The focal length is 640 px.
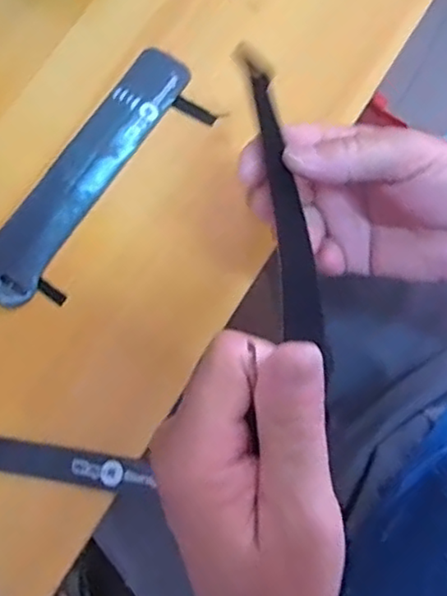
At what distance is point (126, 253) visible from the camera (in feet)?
1.42

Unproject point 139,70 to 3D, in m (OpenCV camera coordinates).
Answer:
(-0.061, -0.163, 0.441)

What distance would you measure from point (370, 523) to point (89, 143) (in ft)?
1.05

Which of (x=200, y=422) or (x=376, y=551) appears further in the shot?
(x=376, y=551)

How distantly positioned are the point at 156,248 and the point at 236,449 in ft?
0.70

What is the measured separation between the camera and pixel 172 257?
43.4 cm

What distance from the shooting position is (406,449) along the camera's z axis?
0.47 meters

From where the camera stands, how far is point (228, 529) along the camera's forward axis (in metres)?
0.24

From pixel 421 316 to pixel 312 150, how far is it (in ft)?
0.83

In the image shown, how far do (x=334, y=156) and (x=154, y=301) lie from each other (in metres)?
0.18

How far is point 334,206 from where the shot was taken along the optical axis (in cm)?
34.2

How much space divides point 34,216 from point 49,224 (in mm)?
13

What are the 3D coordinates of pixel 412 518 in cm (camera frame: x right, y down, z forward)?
(11.3, 12.8, 41.8)

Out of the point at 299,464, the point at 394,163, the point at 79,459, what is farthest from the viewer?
the point at 79,459

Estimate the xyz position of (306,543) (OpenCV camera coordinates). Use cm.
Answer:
(2.8, 8.0, 23.7)

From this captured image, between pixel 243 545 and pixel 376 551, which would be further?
pixel 376 551

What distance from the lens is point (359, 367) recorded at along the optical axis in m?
0.54

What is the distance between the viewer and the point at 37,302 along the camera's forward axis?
430 mm

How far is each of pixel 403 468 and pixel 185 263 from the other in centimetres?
20.6

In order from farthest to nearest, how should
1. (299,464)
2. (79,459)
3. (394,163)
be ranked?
(79,459) > (394,163) > (299,464)

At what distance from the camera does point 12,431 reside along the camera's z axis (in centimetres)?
42.3

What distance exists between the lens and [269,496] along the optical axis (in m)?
0.24
